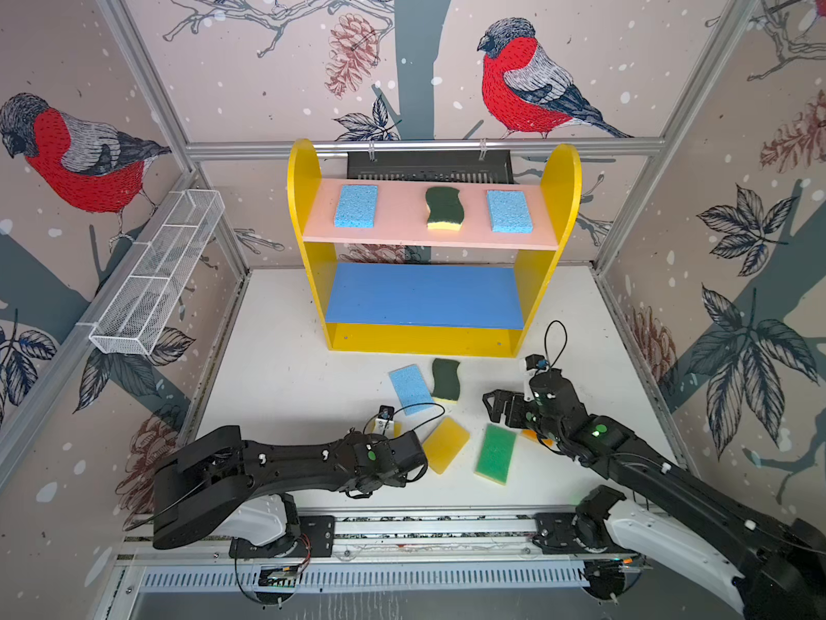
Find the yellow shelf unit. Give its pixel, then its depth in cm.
(445, 307), 96.1 cm
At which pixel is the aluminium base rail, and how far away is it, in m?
(345, 533), 0.762 m
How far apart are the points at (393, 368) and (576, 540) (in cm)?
53.0
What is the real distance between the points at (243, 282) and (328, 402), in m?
0.567
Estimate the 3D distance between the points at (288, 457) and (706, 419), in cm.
89.5
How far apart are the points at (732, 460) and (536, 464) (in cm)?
38.6
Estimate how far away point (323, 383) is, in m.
0.972
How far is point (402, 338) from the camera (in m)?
1.039
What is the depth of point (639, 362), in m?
1.061
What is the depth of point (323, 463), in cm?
53.3
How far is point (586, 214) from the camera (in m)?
1.131
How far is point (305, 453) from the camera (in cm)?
52.3
